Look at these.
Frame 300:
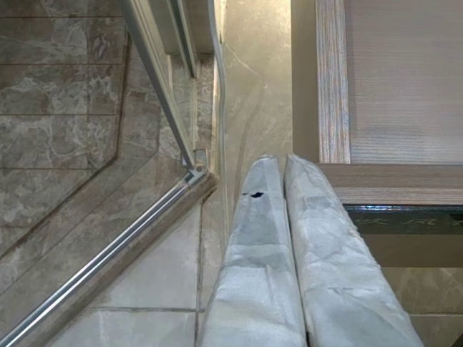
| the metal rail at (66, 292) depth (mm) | 502 |
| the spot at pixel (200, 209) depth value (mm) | 562 |
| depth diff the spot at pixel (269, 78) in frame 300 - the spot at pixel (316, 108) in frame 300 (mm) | 372 |
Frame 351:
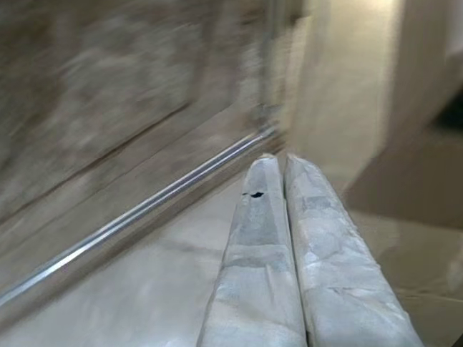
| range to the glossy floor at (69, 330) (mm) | 497 |
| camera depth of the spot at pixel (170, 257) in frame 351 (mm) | 539 |
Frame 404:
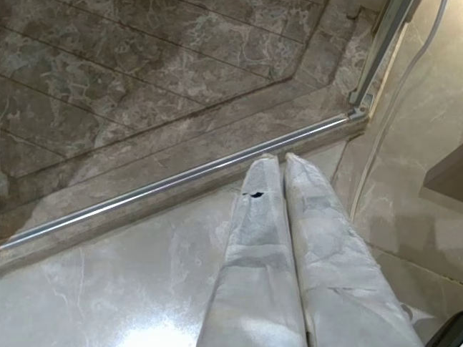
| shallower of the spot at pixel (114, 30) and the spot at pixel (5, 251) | spot at pixel (5, 251) |
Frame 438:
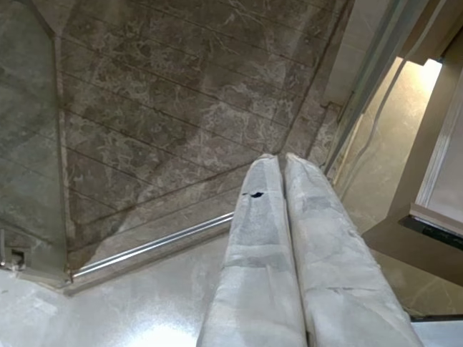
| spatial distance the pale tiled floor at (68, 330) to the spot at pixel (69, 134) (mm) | 362 |
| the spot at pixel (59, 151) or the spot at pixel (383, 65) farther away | spot at pixel (59, 151) |
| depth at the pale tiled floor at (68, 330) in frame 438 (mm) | 811 |
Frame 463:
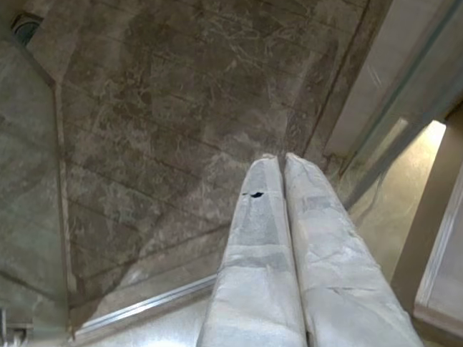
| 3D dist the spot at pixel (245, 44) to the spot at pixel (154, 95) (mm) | 221 |
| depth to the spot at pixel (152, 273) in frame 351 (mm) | 533 |
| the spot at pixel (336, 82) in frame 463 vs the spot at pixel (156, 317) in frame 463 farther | spot at pixel (336, 82) in frame 463 |
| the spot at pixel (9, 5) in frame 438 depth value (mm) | 758 |
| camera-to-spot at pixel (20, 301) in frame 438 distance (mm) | 824 |
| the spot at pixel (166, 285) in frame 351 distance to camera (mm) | 528 |
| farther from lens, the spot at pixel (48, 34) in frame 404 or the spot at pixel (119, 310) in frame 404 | spot at pixel (48, 34) in frame 404 |
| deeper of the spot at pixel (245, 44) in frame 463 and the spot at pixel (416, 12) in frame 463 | spot at pixel (245, 44) in frame 463 |
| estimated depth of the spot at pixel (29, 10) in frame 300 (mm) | 624 |
